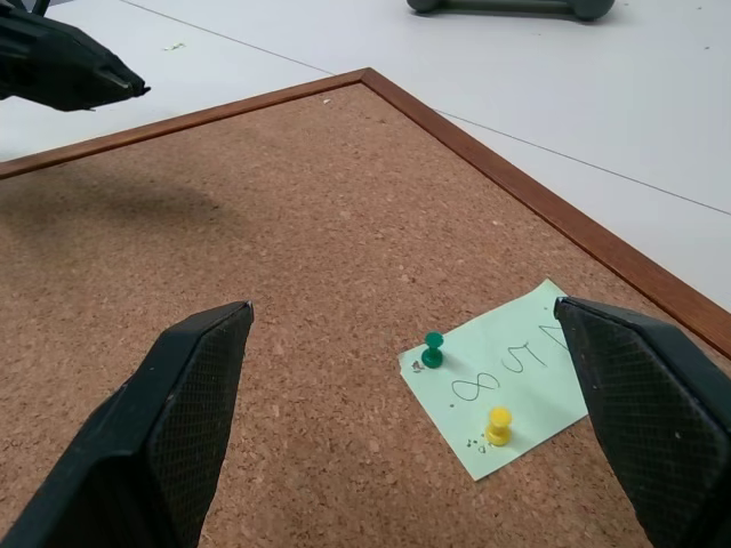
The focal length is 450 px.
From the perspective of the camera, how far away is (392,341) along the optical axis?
171 mm

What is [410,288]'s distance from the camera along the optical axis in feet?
0.62

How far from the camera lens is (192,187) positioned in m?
0.25

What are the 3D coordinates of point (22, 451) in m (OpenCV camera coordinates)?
(-0.111, 0.058, 0.147)

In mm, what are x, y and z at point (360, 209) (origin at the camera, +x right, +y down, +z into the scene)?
(1, -34, 229)

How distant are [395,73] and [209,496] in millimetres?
360

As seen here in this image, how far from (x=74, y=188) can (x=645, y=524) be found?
11.65 inches

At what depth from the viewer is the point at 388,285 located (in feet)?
0.63

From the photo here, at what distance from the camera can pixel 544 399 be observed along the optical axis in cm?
15.1

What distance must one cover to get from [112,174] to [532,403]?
10.18 inches

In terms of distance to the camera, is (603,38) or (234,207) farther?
(603,38)

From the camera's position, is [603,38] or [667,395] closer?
[667,395]

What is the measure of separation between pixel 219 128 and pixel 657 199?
266 mm

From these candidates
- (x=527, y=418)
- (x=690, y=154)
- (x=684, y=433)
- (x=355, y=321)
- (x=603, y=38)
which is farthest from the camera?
(x=603, y=38)

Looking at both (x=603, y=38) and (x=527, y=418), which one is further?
(x=603, y=38)

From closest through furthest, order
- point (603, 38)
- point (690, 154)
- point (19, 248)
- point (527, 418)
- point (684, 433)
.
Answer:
1. point (684, 433)
2. point (527, 418)
3. point (19, 248)
4. point (690, 154)
5. point (603, 38)

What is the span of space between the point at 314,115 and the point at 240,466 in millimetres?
236

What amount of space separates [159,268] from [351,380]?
108 mm

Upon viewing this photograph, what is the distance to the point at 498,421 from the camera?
134mm

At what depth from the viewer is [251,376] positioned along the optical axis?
16.3 centimetres

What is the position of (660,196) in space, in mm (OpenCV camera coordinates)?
(161, -42, 237)

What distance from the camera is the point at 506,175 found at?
24.1 centimetres

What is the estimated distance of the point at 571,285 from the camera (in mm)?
186
